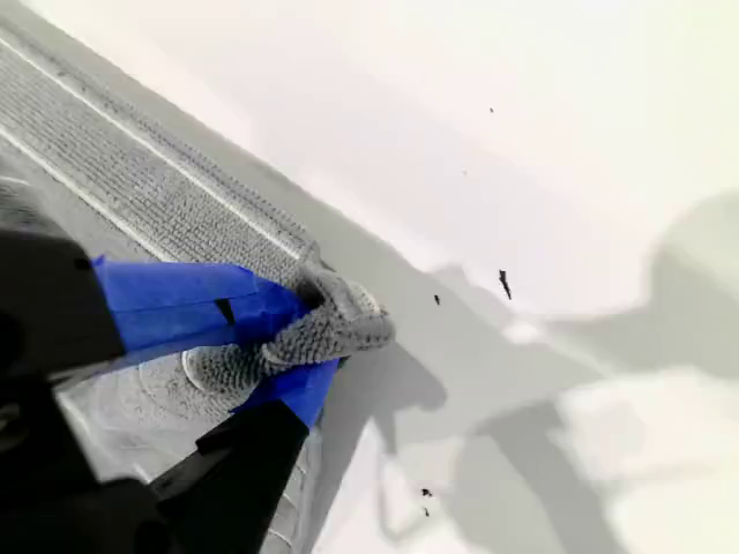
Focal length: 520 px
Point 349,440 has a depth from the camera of 8 inches.
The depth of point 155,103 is 7 inches.
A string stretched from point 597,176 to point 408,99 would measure 2 inches.
